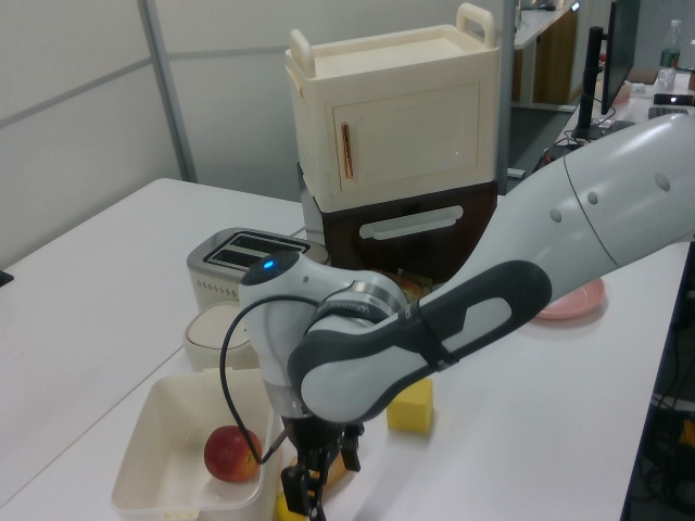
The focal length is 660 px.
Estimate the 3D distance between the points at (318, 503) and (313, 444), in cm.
8.3
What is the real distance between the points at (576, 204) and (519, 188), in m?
0.062
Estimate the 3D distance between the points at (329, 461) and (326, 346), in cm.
26.0
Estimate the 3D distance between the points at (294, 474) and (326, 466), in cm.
5.0
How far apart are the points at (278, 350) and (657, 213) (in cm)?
38.6
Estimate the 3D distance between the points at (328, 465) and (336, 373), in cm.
25.8
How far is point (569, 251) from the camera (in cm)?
54.8
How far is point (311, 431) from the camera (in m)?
0.760
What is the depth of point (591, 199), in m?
0.536
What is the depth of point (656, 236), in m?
0.536
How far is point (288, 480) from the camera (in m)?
0.769
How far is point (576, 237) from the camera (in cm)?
54.4
